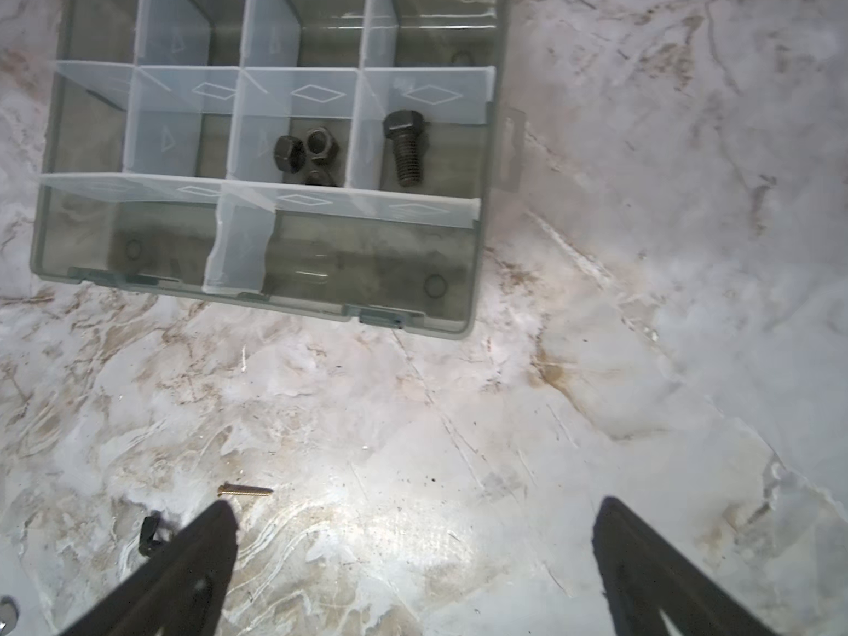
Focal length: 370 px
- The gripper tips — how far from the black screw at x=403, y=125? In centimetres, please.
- It's 20.7 centimetres.
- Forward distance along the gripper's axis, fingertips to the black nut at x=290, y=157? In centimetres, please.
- Estimated 20.4 centimetres.
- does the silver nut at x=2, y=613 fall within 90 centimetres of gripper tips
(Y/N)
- Y
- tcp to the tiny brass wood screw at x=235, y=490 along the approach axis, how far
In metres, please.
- Approximately 0.123 metres.
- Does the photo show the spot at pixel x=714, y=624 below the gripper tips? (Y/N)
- Y.
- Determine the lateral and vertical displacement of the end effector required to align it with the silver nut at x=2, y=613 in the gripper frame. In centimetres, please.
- The in-plane displacement from the gripper axis to the silver nut at x=2, y=613 amounts to 33.3 centimetres left and 25.3 centimetres down.
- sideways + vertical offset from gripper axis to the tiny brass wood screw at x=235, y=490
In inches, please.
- The sideways and vertical offset from the gripper's axis to the tiny brass wood screw at x=235, y=490 is 5.0 inches left and 5.6 inches down.
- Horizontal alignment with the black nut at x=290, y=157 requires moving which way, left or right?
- Looks like left.
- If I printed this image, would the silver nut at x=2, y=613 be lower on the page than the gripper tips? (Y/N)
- Y.
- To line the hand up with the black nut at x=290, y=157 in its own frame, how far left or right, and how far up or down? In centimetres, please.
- To center the black nut at x=290, y=157 on the tool axis, the gripper moves 8.2 centimetres left and 6.0 centimetres up.
